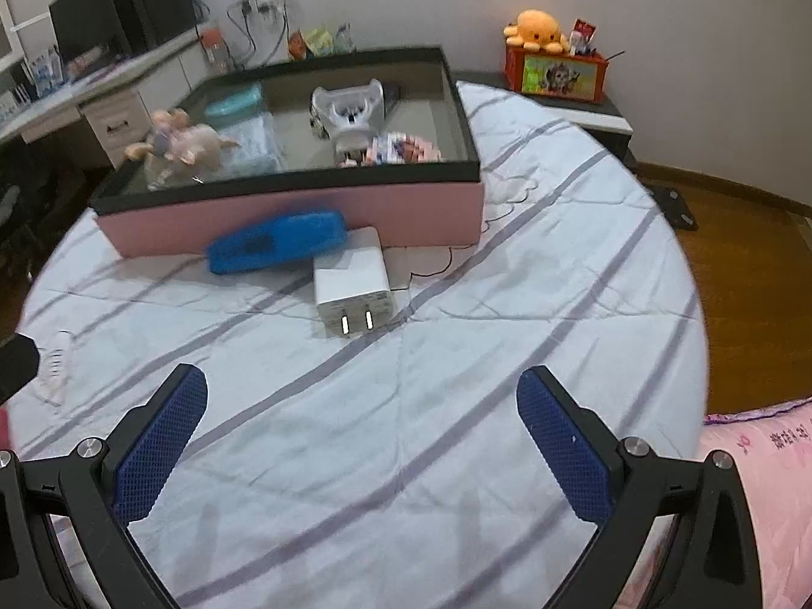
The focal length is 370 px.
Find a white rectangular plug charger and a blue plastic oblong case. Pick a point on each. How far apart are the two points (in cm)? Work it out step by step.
White rectangular plug charger: pixel (351, 288), depth ≈ 18.9 cm
Blue plastic oblong case: pixel (276, 243), depth ≈ 20.9 cm
Offset across the image ≈ 5.0 cm
Depth offset = 20.9 - 18.9 = 2.0 cm
Straight-line distance = √(offset across the image² + depth offset²) = √(5.0² + 2.0²) = 5.4 cm
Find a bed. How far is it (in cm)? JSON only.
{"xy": [366, 424], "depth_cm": 15.8}
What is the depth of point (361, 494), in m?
0.136
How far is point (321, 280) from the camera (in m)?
0.195
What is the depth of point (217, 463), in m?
0.150
